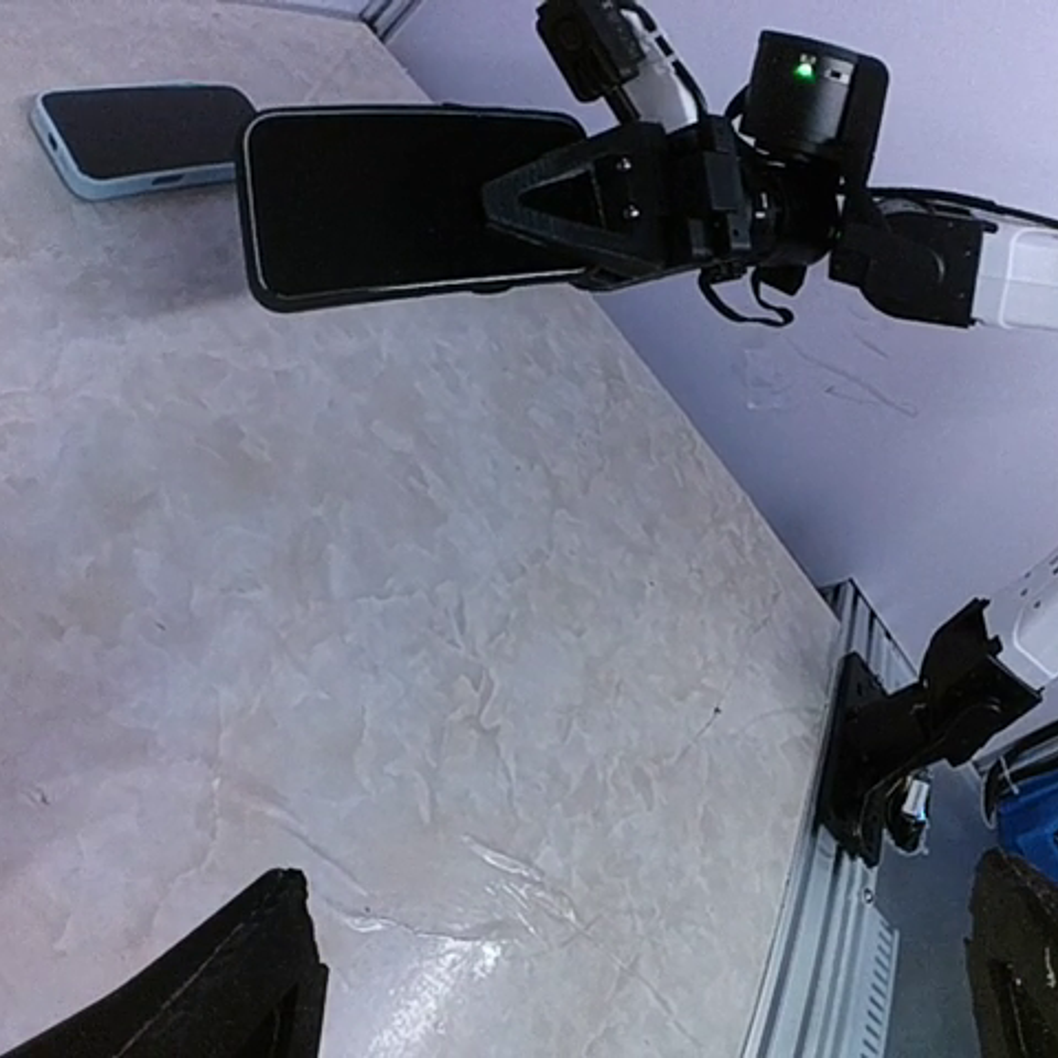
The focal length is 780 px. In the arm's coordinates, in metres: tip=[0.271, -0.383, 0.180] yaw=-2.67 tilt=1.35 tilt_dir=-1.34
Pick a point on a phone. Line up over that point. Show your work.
Phone: at (358, 197)
Where the gripper would land: (221, 999)
Error right in the image ≈ -0.076 m (measured parallel to the ground, though from here the point appears right of the landing spot)
Error up in the image ≈ 0.229 m
Image right, in the arm's axes = (cos(yaw), sin(yaw)) = (cos(-2.67), sin(-2.67)) = (-0.891, -0.454)
Image up, in the arm's axes = (-sin(yaw), cos(yaw)) = (0.454, -0.891)
Move = error right × image right + error up × image up = -0.076 × (-0.891, -0.454) + 0.229 × (0.454, -0.891) = (0.172, -0.170) m
Goal = tip + move = (0.271, -0.383) + (0.172, -0.170) = (0.443, -0.553) m
Length of the move = √(0.172² + (-0.170)²) = 0.242 m
Already lined up (within 0.02 m)? 0.242 ≥ 0.02, so no
